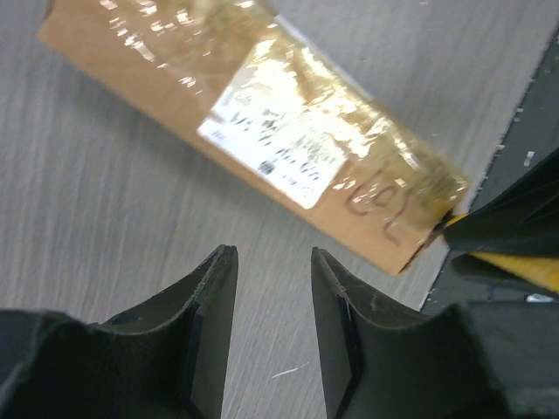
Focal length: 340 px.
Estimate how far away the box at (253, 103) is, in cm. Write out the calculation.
True size ≈ 7.8 cm
Endpoints: (214, 161), (300, 35)
Size in pixels = √((300 - 214)² + (161 - 35)²) = 153 px
Depth = focal length × true size / size in pixels = 340 × 7.8 / 153 = 17.3 cm
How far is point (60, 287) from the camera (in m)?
0.258
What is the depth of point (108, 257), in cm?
25.7
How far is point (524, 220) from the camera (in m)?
0.150
